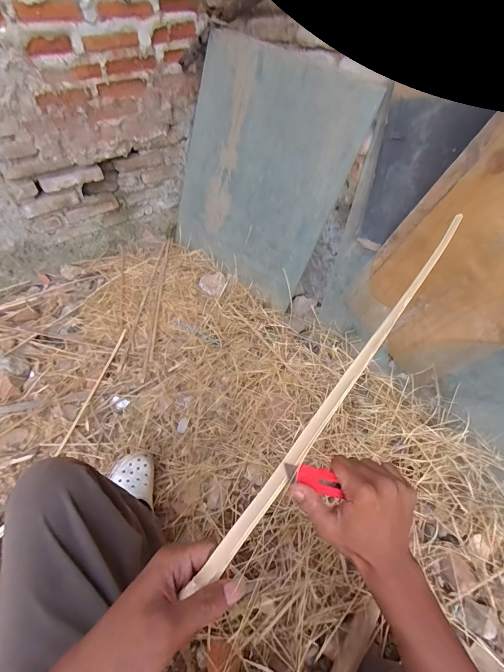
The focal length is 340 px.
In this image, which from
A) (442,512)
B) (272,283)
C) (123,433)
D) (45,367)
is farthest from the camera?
(272,283)

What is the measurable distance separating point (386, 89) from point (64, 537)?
112.9cm

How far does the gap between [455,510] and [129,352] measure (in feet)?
3.33

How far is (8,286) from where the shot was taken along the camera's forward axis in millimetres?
1295

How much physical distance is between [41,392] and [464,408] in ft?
3.95

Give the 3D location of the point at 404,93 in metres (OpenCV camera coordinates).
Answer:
(0.366, -0.580, 0.806)

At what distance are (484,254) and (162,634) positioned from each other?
877 millimetres

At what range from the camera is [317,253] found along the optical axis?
4.047 ft

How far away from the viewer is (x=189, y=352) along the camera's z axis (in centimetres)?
112.6

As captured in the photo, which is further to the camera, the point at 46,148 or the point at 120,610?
the point at 46,148

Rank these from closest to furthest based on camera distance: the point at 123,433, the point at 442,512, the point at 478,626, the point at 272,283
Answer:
the point at 478,626, the point at 442,512, the point at 123,433, the point at 272,283

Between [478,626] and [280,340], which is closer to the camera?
[478,626]

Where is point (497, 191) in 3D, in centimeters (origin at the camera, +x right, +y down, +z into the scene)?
(49.6, -29.1, 67.9)

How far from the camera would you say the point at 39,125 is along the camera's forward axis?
1.11m

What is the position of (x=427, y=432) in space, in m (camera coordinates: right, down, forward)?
(0.452, 0.248, 0.868)

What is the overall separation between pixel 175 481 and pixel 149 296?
682mm

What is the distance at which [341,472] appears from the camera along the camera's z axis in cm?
33.1

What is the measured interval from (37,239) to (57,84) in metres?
0.52

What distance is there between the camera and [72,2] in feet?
3.24

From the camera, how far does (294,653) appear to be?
660 mm

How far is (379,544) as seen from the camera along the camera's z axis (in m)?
0.31

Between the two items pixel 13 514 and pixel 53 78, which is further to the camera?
pixel 53 78

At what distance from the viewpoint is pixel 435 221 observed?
80.4cm
